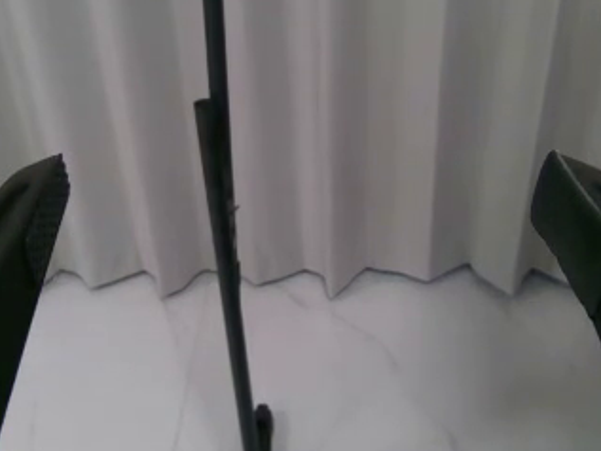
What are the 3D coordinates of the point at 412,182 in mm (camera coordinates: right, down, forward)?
(252, -99, 1431)

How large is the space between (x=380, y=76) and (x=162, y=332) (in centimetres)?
75.2

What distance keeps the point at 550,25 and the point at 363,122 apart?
41.4 centimetres

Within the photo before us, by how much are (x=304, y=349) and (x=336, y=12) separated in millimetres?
722

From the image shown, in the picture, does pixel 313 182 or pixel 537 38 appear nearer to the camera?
pixel 537 38

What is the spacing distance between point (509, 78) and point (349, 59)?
12.93 inches

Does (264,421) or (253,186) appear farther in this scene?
(253,186)

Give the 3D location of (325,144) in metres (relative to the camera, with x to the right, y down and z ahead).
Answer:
(0.051, -0.179, 1.360)

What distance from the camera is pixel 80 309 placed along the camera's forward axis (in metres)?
1.47

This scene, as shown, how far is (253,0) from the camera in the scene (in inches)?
47.77

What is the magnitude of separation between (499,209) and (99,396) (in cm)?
96.8

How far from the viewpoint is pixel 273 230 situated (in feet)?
4.96

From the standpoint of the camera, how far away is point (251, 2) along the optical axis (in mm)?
1214

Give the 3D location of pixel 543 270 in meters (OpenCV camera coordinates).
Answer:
(0.585, 0.106, 1.553)

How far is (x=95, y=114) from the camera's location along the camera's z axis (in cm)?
133.5

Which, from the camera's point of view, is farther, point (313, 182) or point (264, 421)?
point (313, 182)

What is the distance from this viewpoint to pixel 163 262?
1.48m

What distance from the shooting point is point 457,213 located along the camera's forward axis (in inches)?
58.47

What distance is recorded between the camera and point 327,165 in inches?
54.32

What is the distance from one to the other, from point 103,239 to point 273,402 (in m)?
0.58

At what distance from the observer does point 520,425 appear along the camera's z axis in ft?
3.99
